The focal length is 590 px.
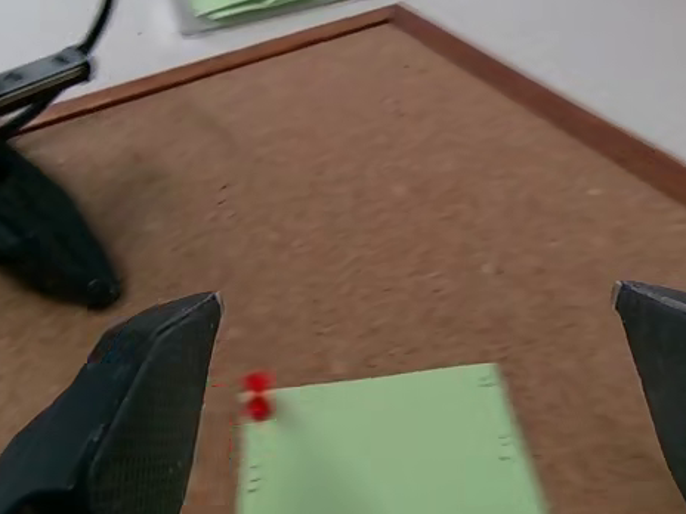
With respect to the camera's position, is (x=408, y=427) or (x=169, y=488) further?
(x=408, y=427)

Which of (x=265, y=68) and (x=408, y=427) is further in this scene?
(x=265, y=68)

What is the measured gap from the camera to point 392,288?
188 millimetres

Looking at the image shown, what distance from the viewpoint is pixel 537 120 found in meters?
0.252

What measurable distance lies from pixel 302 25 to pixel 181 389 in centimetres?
34.0

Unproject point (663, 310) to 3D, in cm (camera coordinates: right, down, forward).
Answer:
(4.9, 0.8, 8.6)

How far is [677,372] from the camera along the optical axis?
8.3 centimetres

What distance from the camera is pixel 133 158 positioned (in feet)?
0.854

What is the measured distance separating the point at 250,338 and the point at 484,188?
0.106 m

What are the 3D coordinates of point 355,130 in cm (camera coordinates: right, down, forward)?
(0.6, -5.7, 25.9)

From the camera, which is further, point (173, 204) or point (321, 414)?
point (173, 204)

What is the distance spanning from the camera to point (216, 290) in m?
0.196

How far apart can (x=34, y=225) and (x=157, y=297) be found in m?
0.045

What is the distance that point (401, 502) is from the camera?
0.139 m

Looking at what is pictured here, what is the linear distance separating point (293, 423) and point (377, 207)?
0.092 metres

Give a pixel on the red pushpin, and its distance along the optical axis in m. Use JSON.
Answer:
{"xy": [256, 402], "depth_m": 0.159}

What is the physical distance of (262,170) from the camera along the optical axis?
24.4cm

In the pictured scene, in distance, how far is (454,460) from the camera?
0.475 ft
